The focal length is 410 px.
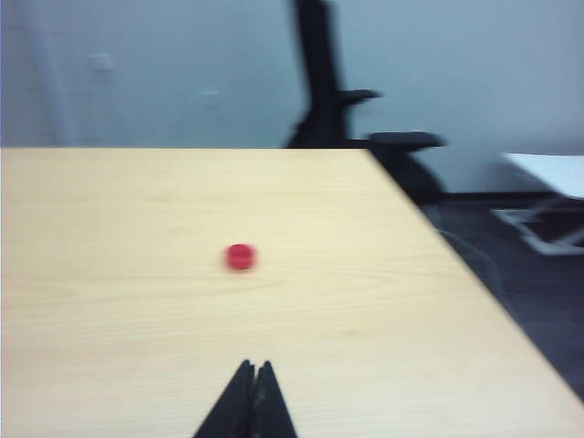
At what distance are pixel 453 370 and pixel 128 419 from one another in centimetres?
24.5

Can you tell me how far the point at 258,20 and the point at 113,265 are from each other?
155.4cm

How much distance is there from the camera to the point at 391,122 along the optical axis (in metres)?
2.02

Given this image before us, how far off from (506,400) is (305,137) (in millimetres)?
1279

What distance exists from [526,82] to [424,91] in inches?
20.30

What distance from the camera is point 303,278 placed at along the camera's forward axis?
1.391 ft

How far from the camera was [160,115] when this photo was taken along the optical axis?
183.3cm

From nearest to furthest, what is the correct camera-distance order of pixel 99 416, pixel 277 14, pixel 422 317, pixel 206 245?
pixel 99 416, pixel 422 317, pixel 206 245, pixel 277 14

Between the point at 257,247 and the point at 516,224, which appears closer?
the point at 257,247

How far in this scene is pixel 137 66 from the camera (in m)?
1.72

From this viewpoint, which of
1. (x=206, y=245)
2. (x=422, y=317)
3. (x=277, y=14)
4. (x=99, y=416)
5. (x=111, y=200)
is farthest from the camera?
(x=277, y=14)

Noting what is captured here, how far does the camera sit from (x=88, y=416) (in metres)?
0.28

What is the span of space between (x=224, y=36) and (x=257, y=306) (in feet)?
5.24

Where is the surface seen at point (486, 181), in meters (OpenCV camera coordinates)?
(1.030, -0.199, 2.265)

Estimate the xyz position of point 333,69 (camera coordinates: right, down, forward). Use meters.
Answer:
(0.109, -0.447, 1.256)

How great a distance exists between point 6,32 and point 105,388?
1818 millimetres

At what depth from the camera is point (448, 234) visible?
2019 millimetres

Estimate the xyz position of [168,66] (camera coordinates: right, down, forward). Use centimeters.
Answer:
(-53.9, -63.3, 174.2)

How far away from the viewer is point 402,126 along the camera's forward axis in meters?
2.04

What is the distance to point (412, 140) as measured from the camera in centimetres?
137.4

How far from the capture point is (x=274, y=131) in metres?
1.95

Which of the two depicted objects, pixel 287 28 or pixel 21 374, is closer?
pixel 21 374

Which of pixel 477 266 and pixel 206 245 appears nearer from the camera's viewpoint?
pixel 206 245
